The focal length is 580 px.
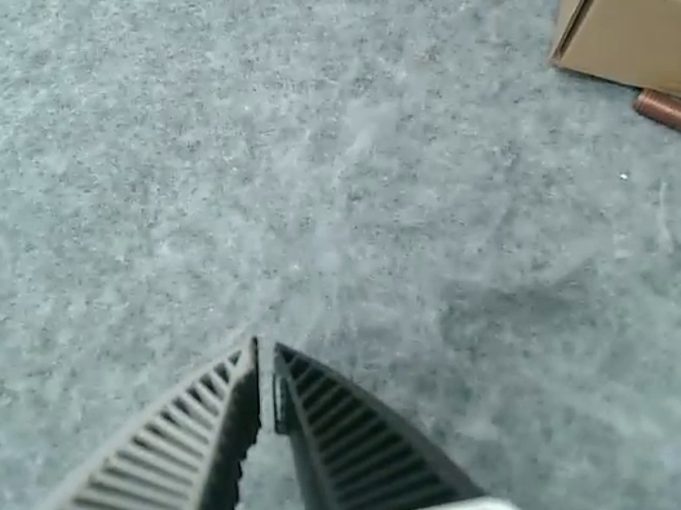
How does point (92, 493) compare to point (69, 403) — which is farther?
point (69, 403)

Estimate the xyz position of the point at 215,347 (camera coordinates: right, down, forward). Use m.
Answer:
(-0.035, 0.026, 0.162)

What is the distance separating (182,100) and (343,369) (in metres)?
0.102

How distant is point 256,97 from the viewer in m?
0.191

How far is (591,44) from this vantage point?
0.200 metres

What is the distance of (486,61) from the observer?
20.4cm

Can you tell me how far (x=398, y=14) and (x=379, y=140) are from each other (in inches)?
2.14

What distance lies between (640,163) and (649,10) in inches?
1.92

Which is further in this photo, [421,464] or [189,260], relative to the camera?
[189,260]

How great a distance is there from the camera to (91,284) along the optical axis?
169 mm

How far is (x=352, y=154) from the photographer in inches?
7.23

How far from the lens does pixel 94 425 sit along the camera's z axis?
157 mm

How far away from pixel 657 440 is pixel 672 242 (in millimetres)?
61

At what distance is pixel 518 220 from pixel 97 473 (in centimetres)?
13.6

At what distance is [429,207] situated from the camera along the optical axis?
0.178 m

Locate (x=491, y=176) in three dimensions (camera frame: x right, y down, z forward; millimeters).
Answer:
(47, -25, 184)

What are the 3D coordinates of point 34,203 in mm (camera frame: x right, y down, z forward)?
(-95, -16, 179)

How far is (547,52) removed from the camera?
20.9 centimetres

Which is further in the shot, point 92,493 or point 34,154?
point 34,154

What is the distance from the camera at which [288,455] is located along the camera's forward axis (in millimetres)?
153

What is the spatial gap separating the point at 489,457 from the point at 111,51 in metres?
0.174
